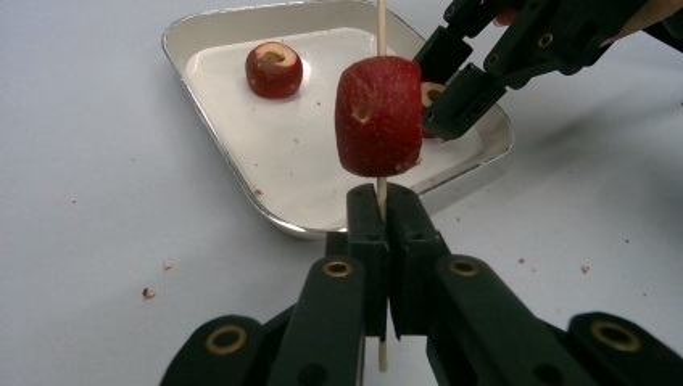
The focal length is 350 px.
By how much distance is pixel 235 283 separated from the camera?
12.7 centimetres

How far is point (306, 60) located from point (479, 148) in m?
0.114

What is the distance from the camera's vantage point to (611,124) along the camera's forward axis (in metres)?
0.250

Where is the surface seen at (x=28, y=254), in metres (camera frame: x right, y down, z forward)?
(-0.107, 0.021, 0.118)

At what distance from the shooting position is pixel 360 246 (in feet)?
0.242

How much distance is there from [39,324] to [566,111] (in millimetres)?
306

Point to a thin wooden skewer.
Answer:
(380, 16)

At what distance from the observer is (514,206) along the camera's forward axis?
0.181m

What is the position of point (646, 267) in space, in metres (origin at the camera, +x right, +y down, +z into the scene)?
(0.154, 0.038, 0.175)

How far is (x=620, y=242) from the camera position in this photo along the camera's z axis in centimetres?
18.2

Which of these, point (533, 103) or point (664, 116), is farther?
point (664, 116)

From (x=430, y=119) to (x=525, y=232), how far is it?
73mm

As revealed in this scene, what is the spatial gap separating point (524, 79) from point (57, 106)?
0.673ft

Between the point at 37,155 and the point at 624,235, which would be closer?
the point at 37,155

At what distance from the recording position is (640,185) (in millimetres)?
214

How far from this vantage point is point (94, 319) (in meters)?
0.111

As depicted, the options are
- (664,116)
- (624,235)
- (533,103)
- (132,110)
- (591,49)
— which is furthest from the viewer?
(664,116)

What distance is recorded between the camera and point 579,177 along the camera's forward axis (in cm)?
20.6
